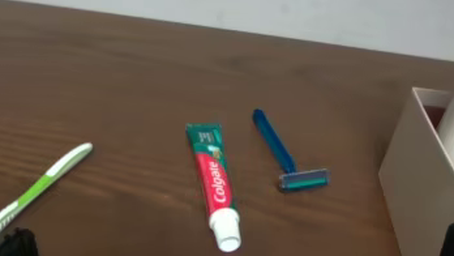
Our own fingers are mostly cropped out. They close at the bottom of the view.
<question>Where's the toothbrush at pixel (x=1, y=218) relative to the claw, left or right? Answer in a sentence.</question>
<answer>Compared with the jaws, the toothbrush at pixel (x=1, y=218) is off to the left.</answer>
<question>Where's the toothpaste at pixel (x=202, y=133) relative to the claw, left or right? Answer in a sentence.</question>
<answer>Compared with the jaws, the toothpaste at pixel (x=202, y=133) is off to the left.</answer>
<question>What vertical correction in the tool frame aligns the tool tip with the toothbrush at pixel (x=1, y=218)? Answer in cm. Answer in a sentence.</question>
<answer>The up/down move of the end effector in its own frame that lines it up with the toothbrush at pixel (x=1, y=218) is 12.9 cm down.</answer>
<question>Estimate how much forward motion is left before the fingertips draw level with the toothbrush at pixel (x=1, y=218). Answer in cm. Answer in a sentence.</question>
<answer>Along the tool axis, the toothbrush at pixel (x=1, y=218) sits beyond the tool tip by 15.1 cm.</answer>
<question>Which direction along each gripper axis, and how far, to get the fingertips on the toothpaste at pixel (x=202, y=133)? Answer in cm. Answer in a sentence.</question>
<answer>In the gripper's own frame, the offset from the fingertips to the toothpaste at pixel (x=202, y=133) is 2.6 cm left, 12.7 cm down and 26.1 cm forward.</answer>
